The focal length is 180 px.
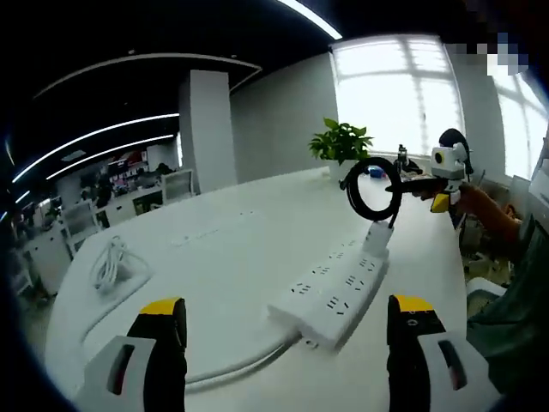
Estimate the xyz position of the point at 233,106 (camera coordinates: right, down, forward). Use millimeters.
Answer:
(-1060, -2397, 3376)

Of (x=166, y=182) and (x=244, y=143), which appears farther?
(x=244, y=143)

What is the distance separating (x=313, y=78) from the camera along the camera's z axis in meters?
2.10

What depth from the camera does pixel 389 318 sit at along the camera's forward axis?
7.7 cm

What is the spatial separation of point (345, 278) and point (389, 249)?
0.16 meters

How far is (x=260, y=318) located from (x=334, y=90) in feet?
8.81

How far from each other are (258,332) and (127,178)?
562.4 centimetres

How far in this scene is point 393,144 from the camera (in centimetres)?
182.1

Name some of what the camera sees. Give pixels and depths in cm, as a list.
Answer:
- white power strip (333, 293): 19.3 cm
- white charger (376, 239): 25.0 cm
- potted plant (341, 142): 86.1 cm
- white desk (223, 249): 37.5 cm

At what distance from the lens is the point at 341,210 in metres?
0.53

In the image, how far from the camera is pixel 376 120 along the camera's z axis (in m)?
1.85

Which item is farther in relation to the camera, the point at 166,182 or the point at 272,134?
the point at 272,134

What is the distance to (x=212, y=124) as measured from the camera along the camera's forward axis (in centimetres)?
261.2

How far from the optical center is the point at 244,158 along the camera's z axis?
3.67 metres

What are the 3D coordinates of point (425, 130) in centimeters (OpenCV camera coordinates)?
(168.5, -100.9, 144.9)

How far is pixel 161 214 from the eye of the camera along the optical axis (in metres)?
0.70

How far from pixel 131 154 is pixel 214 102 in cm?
388.8
